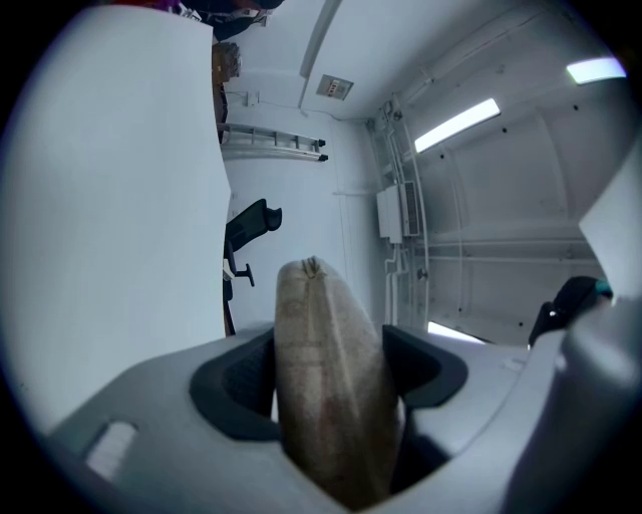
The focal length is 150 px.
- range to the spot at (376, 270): 2.7 m
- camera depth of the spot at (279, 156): 2.0 m
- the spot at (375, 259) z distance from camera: 2.7 m
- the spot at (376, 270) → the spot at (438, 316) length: 1.4 m
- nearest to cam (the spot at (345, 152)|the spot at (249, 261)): The spot at (249, 261)
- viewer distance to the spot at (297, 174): 2.1 m
